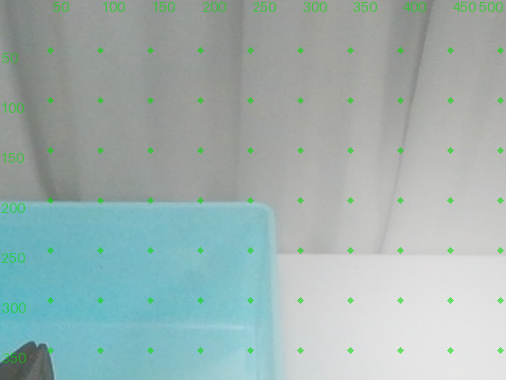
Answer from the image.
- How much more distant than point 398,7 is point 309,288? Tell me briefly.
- Around 7.9 centimeters deeper.
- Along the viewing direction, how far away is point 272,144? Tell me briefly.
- Roughly 51.0 centimeters.
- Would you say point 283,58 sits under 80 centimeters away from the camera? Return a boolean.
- True
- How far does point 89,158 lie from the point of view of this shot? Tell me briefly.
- 50.9 centimeters, roughly.
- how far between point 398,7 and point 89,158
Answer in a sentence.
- It's about 25.5 centimeters.
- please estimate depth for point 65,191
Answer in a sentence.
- The camera is 54.0 centimeters from point 65,191.
